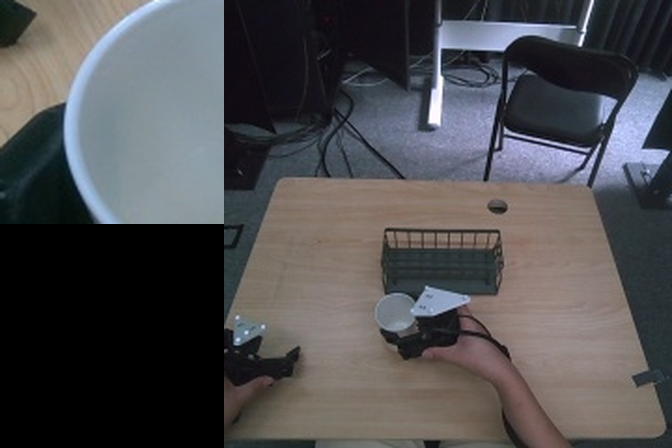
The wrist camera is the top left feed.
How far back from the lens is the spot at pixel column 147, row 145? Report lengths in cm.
around 10.1 cm
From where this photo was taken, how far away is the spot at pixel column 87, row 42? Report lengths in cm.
around 26.5 cm
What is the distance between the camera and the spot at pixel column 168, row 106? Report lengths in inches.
around 4.0 in
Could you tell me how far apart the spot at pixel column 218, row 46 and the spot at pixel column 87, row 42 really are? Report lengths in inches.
around 6.7 in
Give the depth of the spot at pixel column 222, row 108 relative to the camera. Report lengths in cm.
around 11.2 cm
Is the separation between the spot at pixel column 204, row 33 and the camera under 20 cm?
yes
